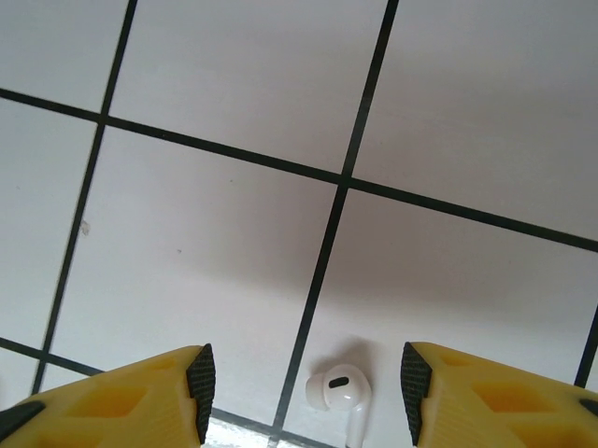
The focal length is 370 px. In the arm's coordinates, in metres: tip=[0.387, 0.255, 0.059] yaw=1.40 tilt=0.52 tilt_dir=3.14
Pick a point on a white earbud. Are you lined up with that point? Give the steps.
White earbud: pixel (336, 388)
Going straight down, the gripper lands at: (317, 324)
Error right in the picture: about 0.007 m
Error up in the picture: about -0.021 m
Picture right, in the arm's axes = (cos(yaw), sin(yaw)) = (cos(1.40), sin(1.40)) = (0.170, 0.985)
Picture up, in the arm's axes = (-sin(yaw), cos(yaw)) = (-0.985, 0.170)
Move = error right * picture right + error up * picture up = 0.007 * (0.170, 0.985) + (-0.021) * (-0.985, 0.170) = (0.022, 0.003) m
Goal = tip + move = (0.387, 0.255) + (0.022, 0.003) = (0.409, 0.258) m
Length of the move = sqrt(0.022^2 + 0.003^2) = 0.022 m
Lined up (within 0.02 m)? 0.022 >= 0.02, so no
